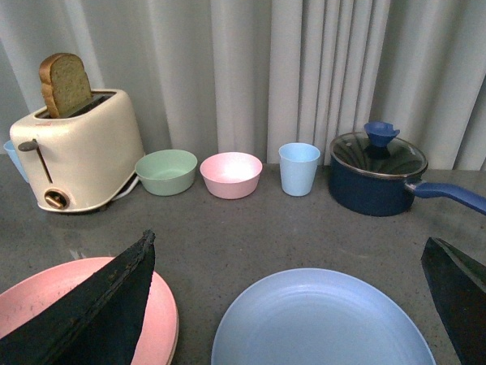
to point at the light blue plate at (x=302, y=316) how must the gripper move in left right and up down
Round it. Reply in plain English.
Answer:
You'd go 2 in to the right and 11 in down.
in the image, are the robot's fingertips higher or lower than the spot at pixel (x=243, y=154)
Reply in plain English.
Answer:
The robot's fingertips are lower in the image.
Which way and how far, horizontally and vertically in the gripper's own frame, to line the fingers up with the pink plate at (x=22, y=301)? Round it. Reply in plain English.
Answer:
The sideways and vertical offset from the gripper's axis to the pink plate at (x=22, y=301) is 11 in to the left and 10 in down.
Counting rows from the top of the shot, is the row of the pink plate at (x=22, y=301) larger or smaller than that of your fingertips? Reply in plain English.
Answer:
The row number is larger for the pink plate at (x=22, y=301).
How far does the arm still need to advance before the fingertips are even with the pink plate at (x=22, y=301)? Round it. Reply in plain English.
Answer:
Approx. 7 in.
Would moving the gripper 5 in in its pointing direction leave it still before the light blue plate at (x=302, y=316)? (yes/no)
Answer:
Yes.
